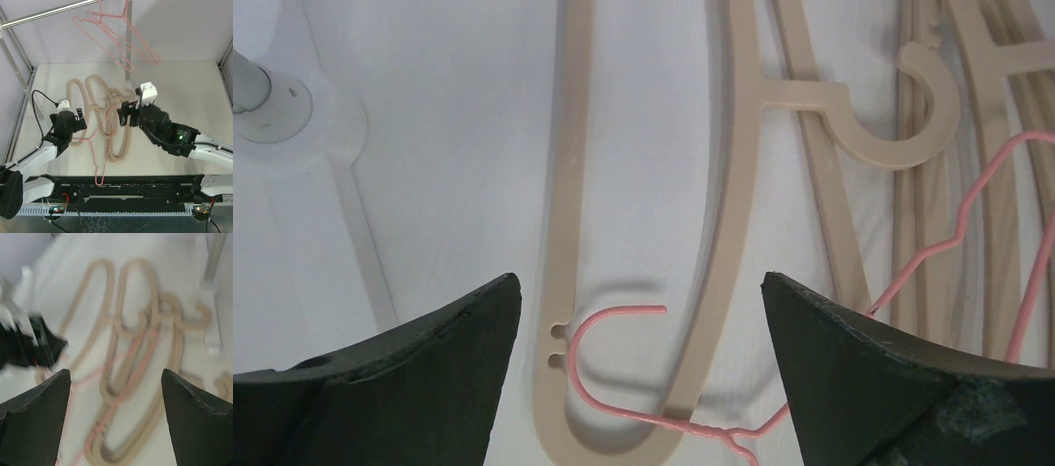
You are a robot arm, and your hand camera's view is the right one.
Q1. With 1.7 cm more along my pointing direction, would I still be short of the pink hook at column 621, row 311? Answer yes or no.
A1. Yes

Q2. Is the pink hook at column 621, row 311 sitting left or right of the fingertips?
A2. left

